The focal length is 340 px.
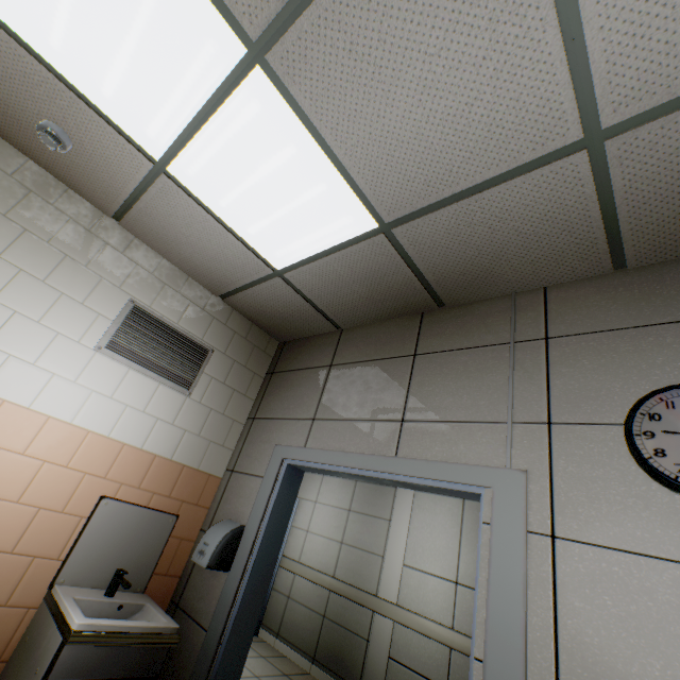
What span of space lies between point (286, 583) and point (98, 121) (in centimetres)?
657

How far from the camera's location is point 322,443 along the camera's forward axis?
2.49 metres

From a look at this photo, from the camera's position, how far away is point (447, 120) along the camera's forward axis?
1.43m

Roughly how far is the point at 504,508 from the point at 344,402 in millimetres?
1288

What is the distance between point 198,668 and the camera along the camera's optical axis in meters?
2.09

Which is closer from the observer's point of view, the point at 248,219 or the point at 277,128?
the point at 277,128

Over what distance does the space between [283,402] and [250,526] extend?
1005 millimetres

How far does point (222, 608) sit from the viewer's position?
2.22 m

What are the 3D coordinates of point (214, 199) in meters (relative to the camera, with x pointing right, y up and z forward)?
(-0.81, 0.90, 2.18)

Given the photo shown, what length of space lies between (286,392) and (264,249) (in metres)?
1.32

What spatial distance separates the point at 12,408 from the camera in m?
2.09

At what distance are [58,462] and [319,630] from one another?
4.66 m

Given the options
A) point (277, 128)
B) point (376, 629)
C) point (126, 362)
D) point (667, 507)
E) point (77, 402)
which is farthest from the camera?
point (376, 629)

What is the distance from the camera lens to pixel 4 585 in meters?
1.97

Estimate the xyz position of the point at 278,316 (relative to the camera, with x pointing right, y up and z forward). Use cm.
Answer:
(-58, 23, 322)

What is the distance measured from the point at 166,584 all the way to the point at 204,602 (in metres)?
0.44

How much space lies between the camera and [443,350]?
226 cm

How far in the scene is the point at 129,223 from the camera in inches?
104

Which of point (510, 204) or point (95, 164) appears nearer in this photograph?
point (510, 204)

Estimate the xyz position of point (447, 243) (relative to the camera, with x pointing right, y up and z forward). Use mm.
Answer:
(626, 558, 1973)

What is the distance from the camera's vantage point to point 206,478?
9.59 ft

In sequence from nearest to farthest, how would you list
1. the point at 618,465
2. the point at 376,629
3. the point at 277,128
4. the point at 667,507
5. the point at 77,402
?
1. the point at 667,507
2. the point at 618,465
3. the point at 277,128
4. the point at 77,402
5. the point at 376,629

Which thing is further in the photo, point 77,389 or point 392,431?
point 77,389
